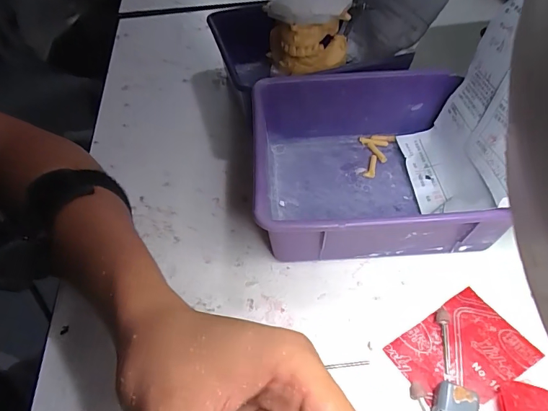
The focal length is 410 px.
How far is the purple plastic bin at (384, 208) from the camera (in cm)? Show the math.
Edge pixels: (253, 211), (510, 211)
Real size ≈ 20.7 cm
Size in the image = 510 - 253 = 257 px
Depth = focal length × real size / size in the image = 410 × 20.7 / 257 = 33.0 cm
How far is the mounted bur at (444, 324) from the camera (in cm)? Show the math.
Edge pixels: (442, 308), (444, 379)
Real size ≈ 4.7 cm
Size in the image = √((444 - 442)² + (379 - 308)²) = 71 px
Depth = focal length × real size / size in the image = 410 × 4.7 / 71 = 27.1 cm
